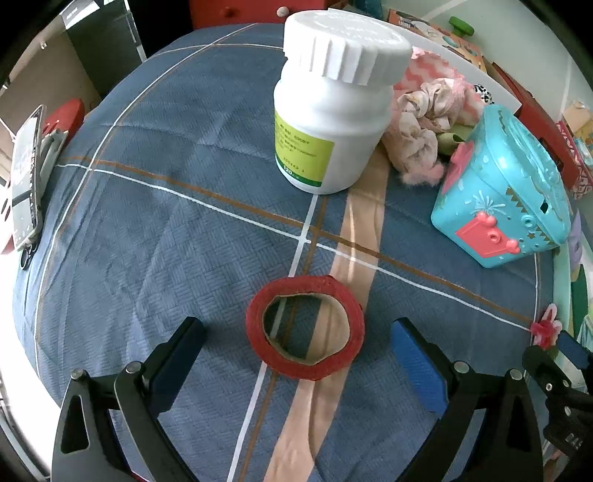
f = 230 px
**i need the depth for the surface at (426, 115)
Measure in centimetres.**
~12.2 centimetres.

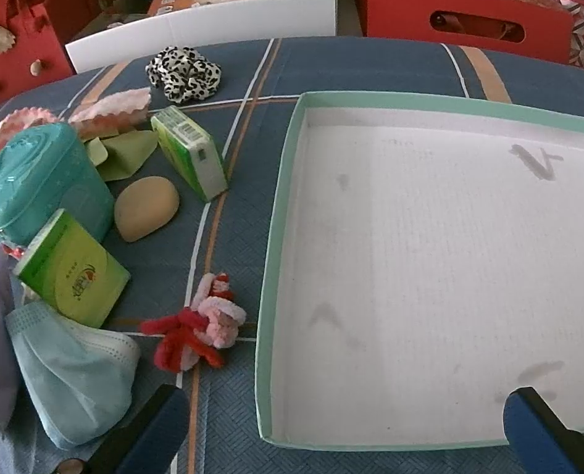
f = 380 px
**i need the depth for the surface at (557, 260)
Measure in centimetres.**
~19.4 centimetres.

